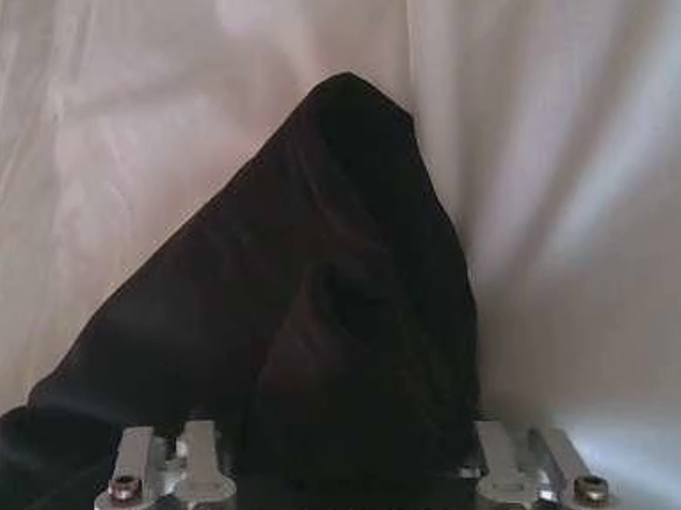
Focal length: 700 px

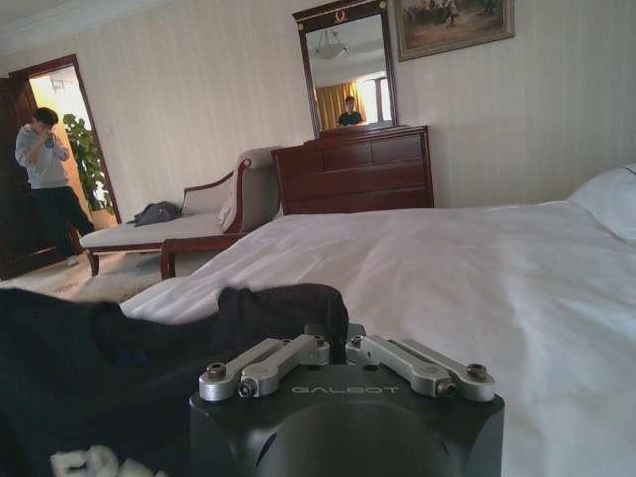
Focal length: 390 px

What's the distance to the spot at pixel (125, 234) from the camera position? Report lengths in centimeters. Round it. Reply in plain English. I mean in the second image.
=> The spot at pixel (125, 234) has a depth from the camera of 335 cm.
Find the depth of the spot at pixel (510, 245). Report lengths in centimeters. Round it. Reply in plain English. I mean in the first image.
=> Measured from the camera, the spot at pixel (510, 245) is 17 cm away.
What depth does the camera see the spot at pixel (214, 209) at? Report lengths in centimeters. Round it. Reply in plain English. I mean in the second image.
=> The spot at pixel (214, 209) has a depth from the camera of 366 cm.
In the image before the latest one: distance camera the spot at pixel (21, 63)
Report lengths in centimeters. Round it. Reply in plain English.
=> The distance from the camera to the spot at pixel (21, 63) is 61 cm.
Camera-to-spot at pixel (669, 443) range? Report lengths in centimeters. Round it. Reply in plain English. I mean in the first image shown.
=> The distance between the lens and the spot at pixel (669, 443) is 13 cm.
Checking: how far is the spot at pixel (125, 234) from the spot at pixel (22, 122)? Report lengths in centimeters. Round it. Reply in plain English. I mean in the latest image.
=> Measured in 3D, the distance from the spot at pixel (125, 234) to the spot at pixel (22, 122) is 196 cm.
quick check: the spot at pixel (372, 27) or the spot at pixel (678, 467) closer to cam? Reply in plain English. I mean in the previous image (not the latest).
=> Weighing the spot at pixel (372, 27) against the spot at pixel (678, 467) for camera distance, the nearer is the spot at pixel (678, 467).
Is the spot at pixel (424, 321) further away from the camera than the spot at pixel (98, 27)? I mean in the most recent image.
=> no
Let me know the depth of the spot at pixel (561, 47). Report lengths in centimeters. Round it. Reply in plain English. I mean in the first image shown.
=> The estimated depth of the spot at pixel (561, 47) from the camera is 17 cm.
